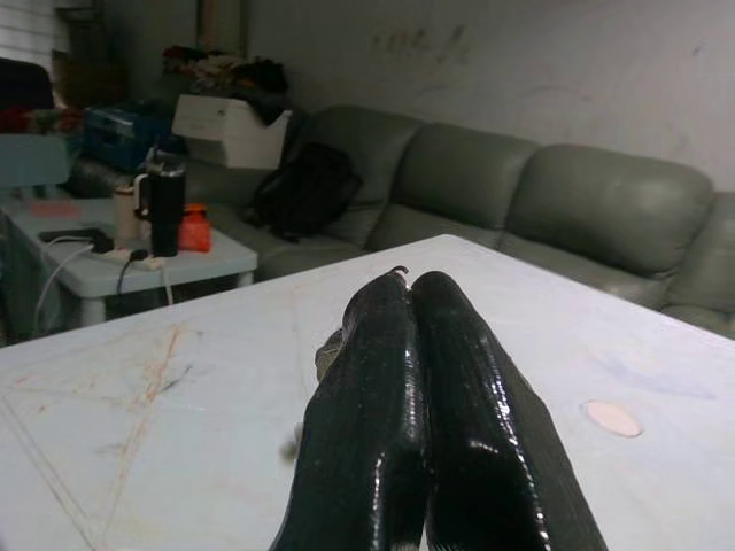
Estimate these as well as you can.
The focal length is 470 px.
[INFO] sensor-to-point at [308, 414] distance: 6.6 centimetres
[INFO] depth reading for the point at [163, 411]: 32.4 centimetres
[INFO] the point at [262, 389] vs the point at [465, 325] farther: The point at [262, 389]
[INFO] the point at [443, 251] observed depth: 82.2 centimetres
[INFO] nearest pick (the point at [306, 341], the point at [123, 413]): The point at [123, 413]
